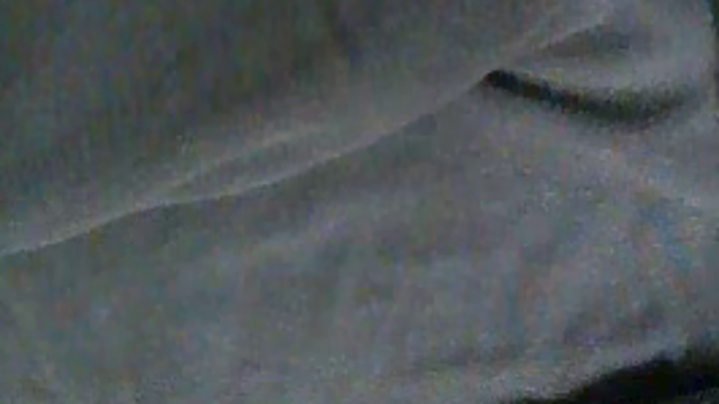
Find the depth of point (294, 275).
Answer: 226 millimeters.
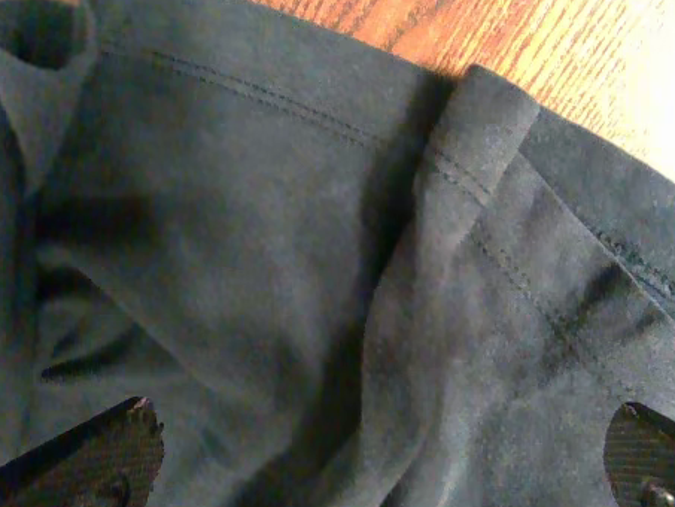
Find the depth of point (333, 151).
Answer: 139 millimeters.
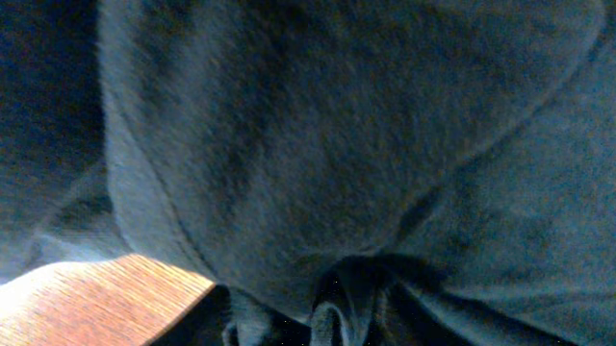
Find the depth of point (385, 166).
Answer: 89 millimeters.
